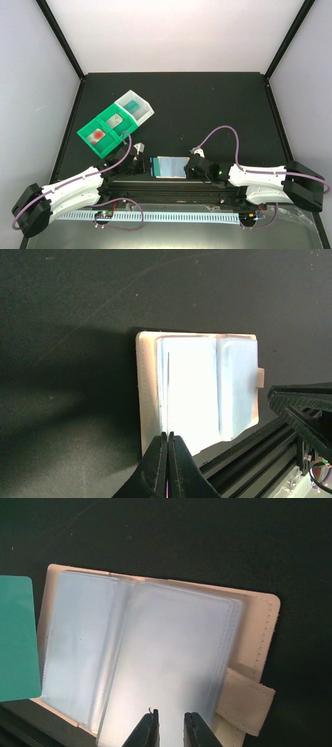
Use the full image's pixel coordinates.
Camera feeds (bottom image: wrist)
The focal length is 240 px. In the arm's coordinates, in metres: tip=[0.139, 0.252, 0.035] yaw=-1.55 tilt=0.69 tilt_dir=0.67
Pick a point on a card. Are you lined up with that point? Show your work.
Card: pixel (4, 637)
Going straight down, the gripper lands at: (190, 715)
Gap right in the picture ~ -0.123 m
Gap up in the picture ~ 0.043 m
Picture right, in the arm's axes = (cos(yaw), sin(yaw)) = (cos(-1.55), sin(-1.55)) = (0.021, -1.000)
Picture up, in the arm's axes = (-sin(yaw), cos(yaw)) = (1.000, 0.021)
Move = gap right * picture right + gap up * picture up = -0.123 * (0.021, -1.000) + 0.043 * (1.000, 0.021) = (0.040, 0.124) m
Target = tip + move = (0.139, 0.252) + (0.040, 0.124) = (0.179, 0.376) m
Length of the move = sqrt(0.040**2 + 0.124**2) = 0.130 m
Lined up (within 0.02 m)? 0.130 >= 0.02, so no
